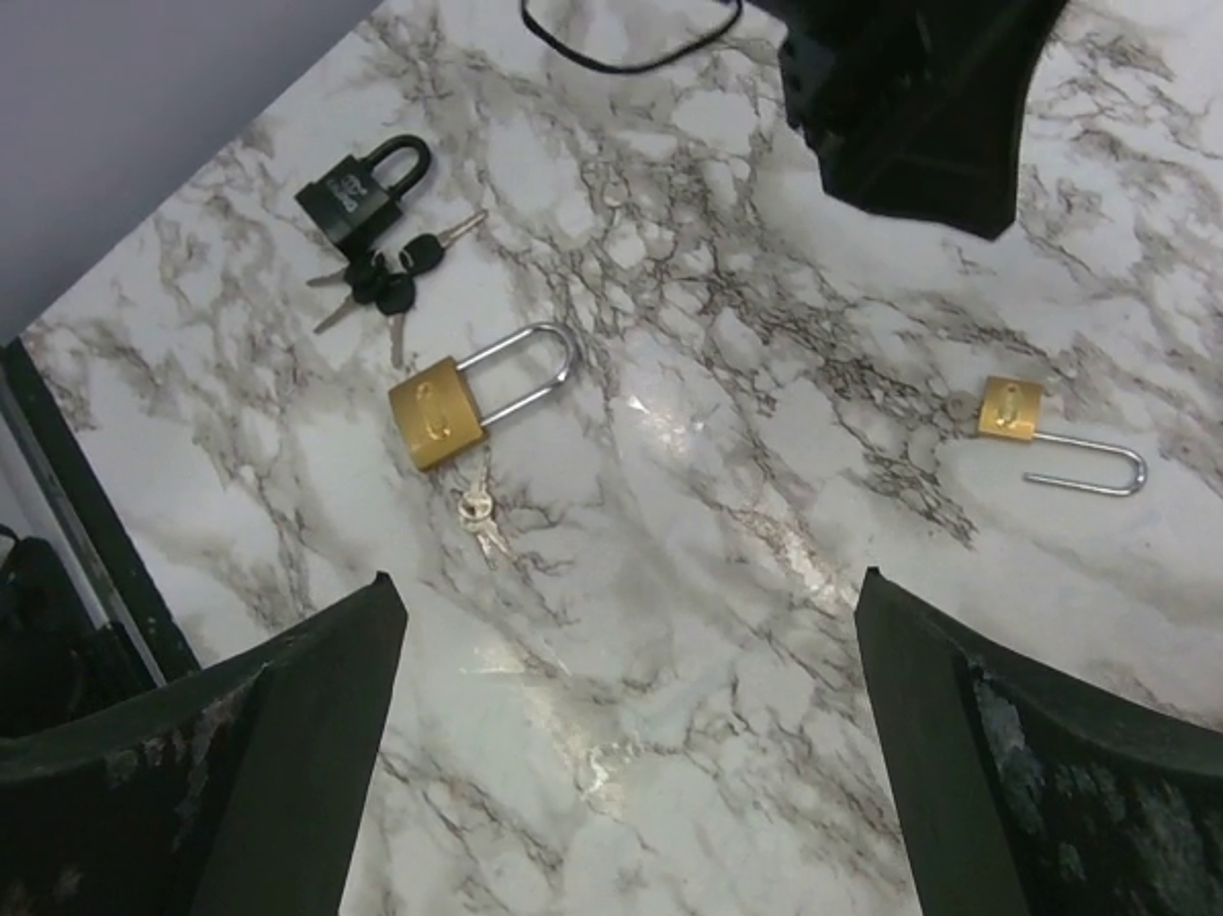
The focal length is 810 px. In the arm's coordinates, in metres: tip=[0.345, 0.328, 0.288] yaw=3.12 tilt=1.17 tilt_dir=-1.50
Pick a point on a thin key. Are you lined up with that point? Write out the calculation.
Thin key: at (424, 254)
Where the gripper would land if it went straight down: (763, 682)
Offset right in the image ≈ -0.200 m
Offset up in the image ≈ 0.266 m
Image right, in the arm's axes = (cos(yaw), sin(yaw)) = (cos(3.12), sin(3.12)) = (-1.000, 0.022)
Image up, in the arm's axes = (-sin(yaw), cos(yaw)) = (-0.022, -1.000)
Move = offset right × image right + offset up × image up = -0.200 × (-1.000, 0.022) + 0.266 × (-0.022, -1.000) = (0.194, -0.270) m
Goal = tip + move = (0.345, 0.328) + (0.194, -0.270) = (0.539, 0.058) m
Length of the move = √(0.194² + (-0.270)²) = 0.332 m
Lined up (within 0.02 m)? 0.332 ≥ 0.02, so no
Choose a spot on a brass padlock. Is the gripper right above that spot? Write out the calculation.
Brass padlock: at (1011, 403)
Where the gripper would land if it went straight down: (763, 682)
Offset right in the image ≈ 0.130 m
Offset up in the image ≈ 0.130 m
Image right, in the arm's axes = (cos(yaw), sin(yaw)) = (cos(3.12), sin(3.12)) = (-1.000, 0.022)
Image up, in the arm's axes = (-sin(yaw), cos(yaw)) = (-0.022, -1.000)
Move = offset right × image right + offset up × image up = 0.130 × (-1.000, 0.022) + 0.130 × (-0.022, -1.000) = (-0.133, -0.127) m
Goal = tip + move = (0.345, 0.328) + (-0.133, -0.127) = (0.212, 0.201) m
Length of the move = √((-0.133)² + (-0.127)²) = 0.184 m
Lined up (within 0.02 m)? 0.184 ≥ 0.02, so no
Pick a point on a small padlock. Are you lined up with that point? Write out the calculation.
Small padlock: at (434, 407)
Where the gripper would land if it went straight down: (763, 682)
Offset right in the image ≈ -0.181 m
Offset up in the image ≈ 0.157 m
Image right, in the arm's axes = (cos(yaw), sin(yaw)) = (cos(3.12), sin(3.12)) = (-1.000, 0.022)
Image up, in the arm's axes = (-sin(yaw), cos(yaw)) = (-0.022, -1.000)
Move = offset right × image right + offset up × image up = -0.181 × (-1.000, 0.022) + 0.157 × (-0.022, -1.000) = (0.178, -0.161) m
Goal = tip + move = (0.345, 0.328) + (0.178, -0.161) = (0.523, 0.167) m
Length of the move = √(0.178² + (-0.161)²) = 0.240 m
Lined up (within 0.02 m)? 0.240 ≥ 0.02, so no
